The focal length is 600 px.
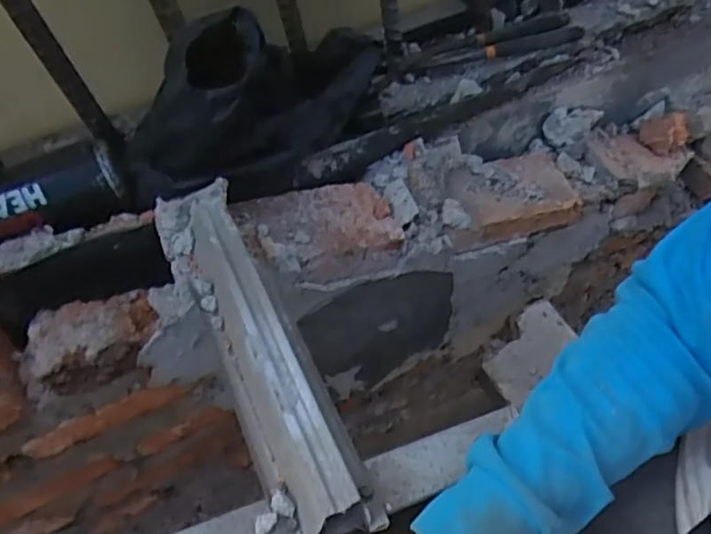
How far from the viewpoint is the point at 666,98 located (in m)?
0.81

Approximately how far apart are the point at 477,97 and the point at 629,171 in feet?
0.77

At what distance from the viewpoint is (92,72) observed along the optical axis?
28.21 inches

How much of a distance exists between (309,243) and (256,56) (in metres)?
0.16

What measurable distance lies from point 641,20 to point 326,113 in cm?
44.9

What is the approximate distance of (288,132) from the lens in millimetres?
578

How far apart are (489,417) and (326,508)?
0.15m

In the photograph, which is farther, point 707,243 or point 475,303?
point 475,303

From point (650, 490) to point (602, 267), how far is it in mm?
475

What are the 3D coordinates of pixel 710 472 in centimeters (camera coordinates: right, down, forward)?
(25.8, 14.9, 40.6)

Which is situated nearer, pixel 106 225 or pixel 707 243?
pixel 707 243

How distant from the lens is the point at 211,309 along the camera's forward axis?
1.529 feet

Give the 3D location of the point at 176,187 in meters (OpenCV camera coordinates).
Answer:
(-0.156, -0.070, 0.565)

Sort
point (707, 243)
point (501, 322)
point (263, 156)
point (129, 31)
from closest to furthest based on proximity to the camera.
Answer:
point (707, 243)
point (263, 156)
point (129, 31)
point (501, 322)

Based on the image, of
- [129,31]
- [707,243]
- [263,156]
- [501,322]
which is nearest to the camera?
[707,243]

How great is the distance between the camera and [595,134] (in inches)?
30.23

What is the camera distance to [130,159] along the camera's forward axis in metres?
0.56

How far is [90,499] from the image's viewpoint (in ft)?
2.27

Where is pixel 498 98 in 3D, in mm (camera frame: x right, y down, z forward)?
(163, -189, 675)

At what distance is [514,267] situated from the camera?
2.322ft

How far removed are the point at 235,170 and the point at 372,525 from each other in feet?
1.08

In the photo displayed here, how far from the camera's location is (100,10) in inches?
24.57
